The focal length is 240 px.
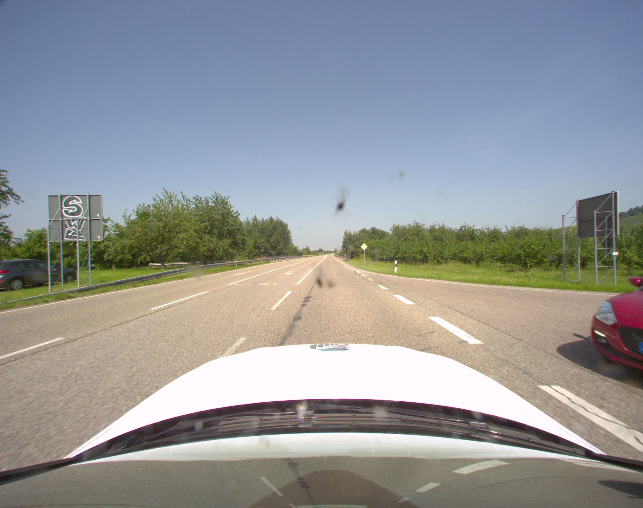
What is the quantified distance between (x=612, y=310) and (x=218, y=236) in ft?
113

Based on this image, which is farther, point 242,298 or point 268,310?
point 242,298

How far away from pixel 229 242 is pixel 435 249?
2914cm

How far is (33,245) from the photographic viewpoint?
40.8 metres

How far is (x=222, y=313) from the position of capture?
20.2 feet

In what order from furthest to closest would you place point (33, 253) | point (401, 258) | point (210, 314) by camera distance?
point (33, 253) > point (401, 258) > point (210, 314)

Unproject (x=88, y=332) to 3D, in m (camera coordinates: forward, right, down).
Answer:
(4.75, -4.69, 1.55)

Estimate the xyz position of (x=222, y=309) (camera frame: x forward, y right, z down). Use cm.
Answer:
(664, -286, 155)

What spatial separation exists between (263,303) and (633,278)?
7605 millimetres

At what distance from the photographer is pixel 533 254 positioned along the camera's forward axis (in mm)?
20190

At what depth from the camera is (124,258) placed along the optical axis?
2319 cm

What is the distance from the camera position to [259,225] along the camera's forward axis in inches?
2986

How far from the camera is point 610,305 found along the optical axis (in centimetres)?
302

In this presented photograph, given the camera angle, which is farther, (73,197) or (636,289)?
(73,197)

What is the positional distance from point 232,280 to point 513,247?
74.4 feet

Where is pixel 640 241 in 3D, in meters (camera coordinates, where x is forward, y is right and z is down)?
(17.23, 22.50, -0.74)

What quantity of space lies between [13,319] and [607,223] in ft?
66.1

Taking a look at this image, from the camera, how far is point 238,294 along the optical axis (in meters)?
9.19

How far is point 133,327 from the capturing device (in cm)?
506

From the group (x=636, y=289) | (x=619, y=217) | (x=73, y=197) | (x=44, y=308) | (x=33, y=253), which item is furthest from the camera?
(x=33, y=253)

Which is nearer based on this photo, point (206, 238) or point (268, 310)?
point (268, 310)

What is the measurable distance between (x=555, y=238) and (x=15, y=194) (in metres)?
44.3

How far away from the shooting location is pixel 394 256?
122 feet
